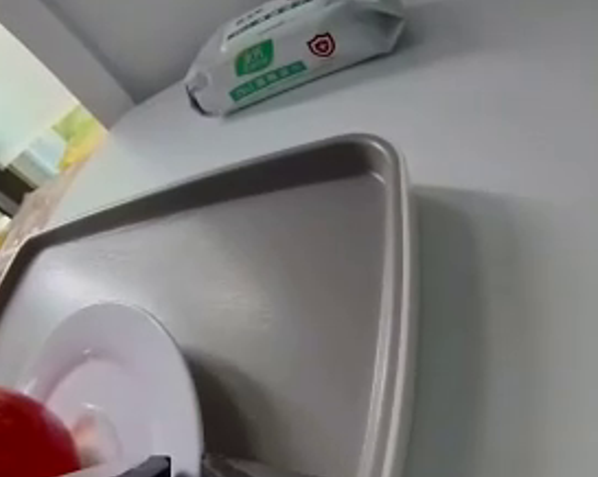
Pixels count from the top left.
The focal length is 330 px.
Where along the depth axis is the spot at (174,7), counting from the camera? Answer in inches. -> 16.9 in
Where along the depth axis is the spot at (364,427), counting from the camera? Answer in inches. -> 4.1 in
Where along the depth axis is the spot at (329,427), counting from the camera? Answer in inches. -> 4.2 in
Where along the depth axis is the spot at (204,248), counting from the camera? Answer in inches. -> 7.1 in
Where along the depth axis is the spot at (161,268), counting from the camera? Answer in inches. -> 7.4 in
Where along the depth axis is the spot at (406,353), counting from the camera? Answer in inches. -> 3.8 in
